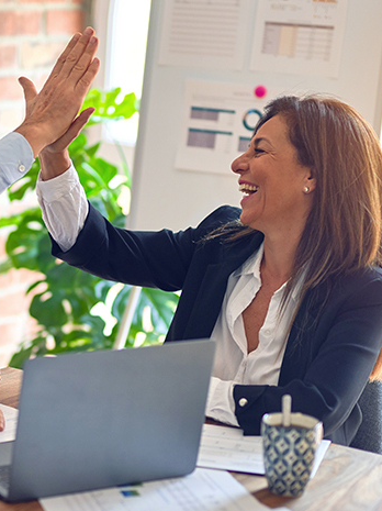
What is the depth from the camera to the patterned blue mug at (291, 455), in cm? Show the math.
Edges: (292, 412), (292, 498)
Real span across the view ≈ 11.4 cm
Span in pixels = 498 - 412 = 86 px
Focal length ≈ 920 px
Depth = focal length × real span / span in pixels = 920 × 11.4 / 86 = 122.0 cm
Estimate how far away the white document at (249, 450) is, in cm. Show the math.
Edges: (200, 443), (322, 460)
Real span across the view ≈ 18.8 cm
Span in pixels = √((322 - 200)² + (460 - 443)²) = 123 px
Depth = focal length × real span / span in pixels = 920 × 18.8 / 123 = 140.6 cm
